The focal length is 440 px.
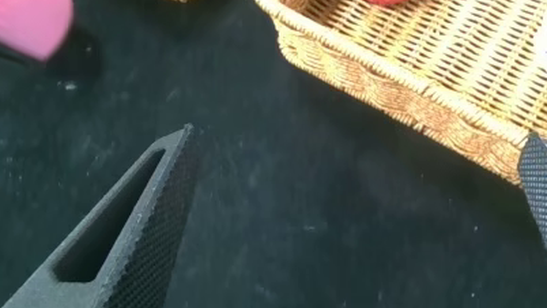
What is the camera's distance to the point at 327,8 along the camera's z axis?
331 millimetres

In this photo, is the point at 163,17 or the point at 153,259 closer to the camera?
the point at 153,259

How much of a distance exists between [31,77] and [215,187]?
0.644 ft

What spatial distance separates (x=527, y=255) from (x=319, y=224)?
0.425 feet

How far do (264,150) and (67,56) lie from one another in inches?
7.74

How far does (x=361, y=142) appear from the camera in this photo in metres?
0.298

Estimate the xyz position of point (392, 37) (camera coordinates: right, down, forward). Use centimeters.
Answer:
(8.5, -8.3, 30.9)

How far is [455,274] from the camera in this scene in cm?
25.5

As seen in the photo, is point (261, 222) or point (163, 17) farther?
point (163, 17)

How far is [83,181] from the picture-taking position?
0.350 m

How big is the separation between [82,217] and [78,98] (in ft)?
0.323

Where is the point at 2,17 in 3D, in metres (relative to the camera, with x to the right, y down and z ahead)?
(-0.178, -0.090, 0.317)

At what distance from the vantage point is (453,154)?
10.92 inches

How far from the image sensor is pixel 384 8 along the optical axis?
318 mm

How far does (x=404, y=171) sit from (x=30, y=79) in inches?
12.39

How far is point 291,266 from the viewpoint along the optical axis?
28.6 cm

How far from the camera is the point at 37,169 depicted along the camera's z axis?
1.195ft

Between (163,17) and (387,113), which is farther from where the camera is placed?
(163,17)

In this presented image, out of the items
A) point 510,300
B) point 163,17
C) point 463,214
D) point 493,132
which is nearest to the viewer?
point 493,132

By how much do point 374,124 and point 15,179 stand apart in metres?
0.280

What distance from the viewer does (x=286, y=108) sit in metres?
0.322

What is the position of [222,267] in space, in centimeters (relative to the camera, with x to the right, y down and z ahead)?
(-3.3, 7.6, 29.9)

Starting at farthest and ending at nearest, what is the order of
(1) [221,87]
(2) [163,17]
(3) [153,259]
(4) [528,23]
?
(2) [163,17] → (1) [221,87] → (4) [528,23] → (3) [153,259]
